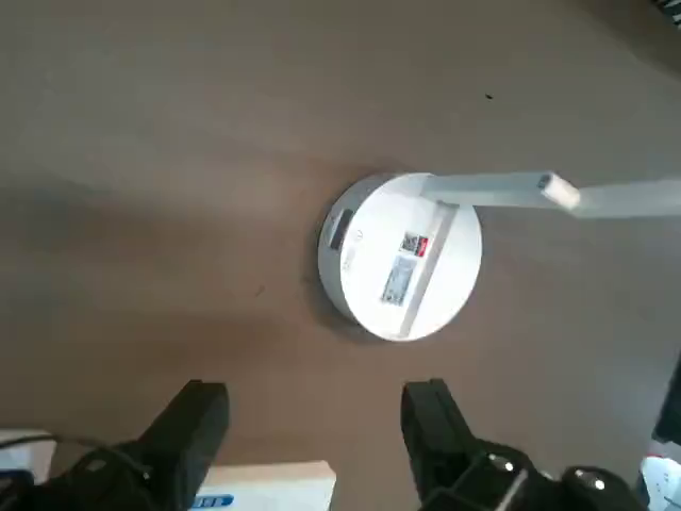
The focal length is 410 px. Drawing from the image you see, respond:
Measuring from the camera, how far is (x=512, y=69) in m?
0.330

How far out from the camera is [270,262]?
273 mm

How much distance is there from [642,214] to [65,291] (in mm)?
289

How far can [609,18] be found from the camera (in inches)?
14.45

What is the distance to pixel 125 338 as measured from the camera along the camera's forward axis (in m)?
0.242

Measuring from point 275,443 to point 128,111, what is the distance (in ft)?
0.782

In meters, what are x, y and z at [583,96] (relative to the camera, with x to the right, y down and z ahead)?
(0.218, -0.149, 0.371)

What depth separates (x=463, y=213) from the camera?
289 millimetres

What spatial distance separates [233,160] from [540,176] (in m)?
0.171

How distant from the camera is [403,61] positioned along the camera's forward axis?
0.287 meters

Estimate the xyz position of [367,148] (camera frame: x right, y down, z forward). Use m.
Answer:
(0.017, -0.078, 0.288)

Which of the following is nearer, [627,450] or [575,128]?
[575,128]

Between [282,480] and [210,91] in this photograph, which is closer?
[210,91]

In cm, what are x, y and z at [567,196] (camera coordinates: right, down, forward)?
(10.5, -3.0, 19.2)

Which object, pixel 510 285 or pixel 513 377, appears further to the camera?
pixel 513 377

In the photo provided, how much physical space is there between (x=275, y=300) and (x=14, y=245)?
14.6cm

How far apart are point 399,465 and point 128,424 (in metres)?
0.225

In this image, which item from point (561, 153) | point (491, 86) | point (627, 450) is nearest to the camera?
point (491, 86)

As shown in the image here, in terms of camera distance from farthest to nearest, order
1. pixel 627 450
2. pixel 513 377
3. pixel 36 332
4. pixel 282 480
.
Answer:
pixel 627 450 → pixel 513 377 → pixel 282 480 → pixel 36 332

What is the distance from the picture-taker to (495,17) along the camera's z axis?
31.3cm

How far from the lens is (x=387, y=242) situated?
269mm

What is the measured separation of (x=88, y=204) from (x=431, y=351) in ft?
0.888

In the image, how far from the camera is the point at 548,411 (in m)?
0.439
